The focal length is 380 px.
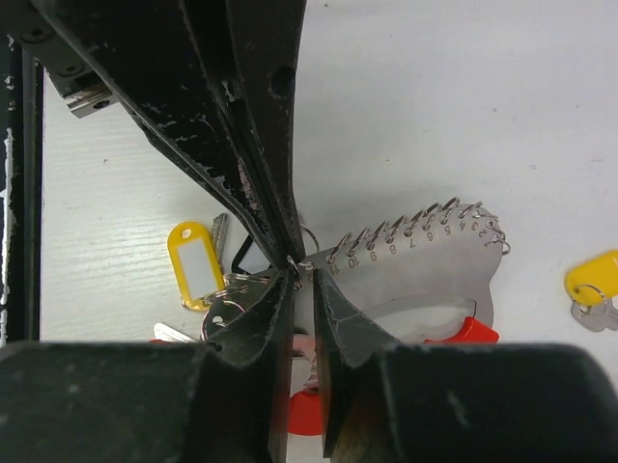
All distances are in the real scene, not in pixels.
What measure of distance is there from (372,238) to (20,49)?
232 mm

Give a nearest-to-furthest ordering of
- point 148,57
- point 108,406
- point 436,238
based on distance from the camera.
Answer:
point 108,406
point 148,57
point 436,238

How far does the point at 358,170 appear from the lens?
21.7 centimetres

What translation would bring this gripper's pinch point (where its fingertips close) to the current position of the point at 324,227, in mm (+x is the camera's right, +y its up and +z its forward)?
(11, 20, 57)

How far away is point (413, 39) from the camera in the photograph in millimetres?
245

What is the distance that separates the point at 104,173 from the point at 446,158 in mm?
195

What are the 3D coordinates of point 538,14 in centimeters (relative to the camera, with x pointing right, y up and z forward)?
(15.9, 15.1, 25.9)

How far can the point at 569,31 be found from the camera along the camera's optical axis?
0.844 feet

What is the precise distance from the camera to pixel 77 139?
0.21 m

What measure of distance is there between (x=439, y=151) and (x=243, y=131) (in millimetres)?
155

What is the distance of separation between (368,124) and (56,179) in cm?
17.7

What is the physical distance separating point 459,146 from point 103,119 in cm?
20.9

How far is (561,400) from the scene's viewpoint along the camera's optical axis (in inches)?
1.21

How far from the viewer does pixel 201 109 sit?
91 millimetres

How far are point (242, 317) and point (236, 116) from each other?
0.05 metres

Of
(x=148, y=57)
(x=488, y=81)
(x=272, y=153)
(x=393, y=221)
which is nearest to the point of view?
(x=148, y=57)

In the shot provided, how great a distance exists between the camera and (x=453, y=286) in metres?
0.19

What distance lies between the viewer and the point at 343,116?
0.740 ft

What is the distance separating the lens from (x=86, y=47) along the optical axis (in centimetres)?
6.4

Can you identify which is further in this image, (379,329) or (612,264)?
(612,264)

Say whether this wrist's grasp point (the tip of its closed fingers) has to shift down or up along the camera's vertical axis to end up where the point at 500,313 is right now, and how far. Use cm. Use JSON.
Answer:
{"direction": "down", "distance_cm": 2.7}

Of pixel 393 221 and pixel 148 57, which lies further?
pixel 393 221

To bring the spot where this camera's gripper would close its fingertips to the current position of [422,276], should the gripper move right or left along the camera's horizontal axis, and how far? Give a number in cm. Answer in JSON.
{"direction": "right", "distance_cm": 5.8}

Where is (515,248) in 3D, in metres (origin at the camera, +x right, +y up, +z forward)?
(0.117, -0.009, 0.213)

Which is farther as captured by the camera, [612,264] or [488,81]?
[488,81]

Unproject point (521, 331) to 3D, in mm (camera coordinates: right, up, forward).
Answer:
(114, -53, 201)

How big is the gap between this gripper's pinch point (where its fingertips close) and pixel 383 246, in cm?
5.0
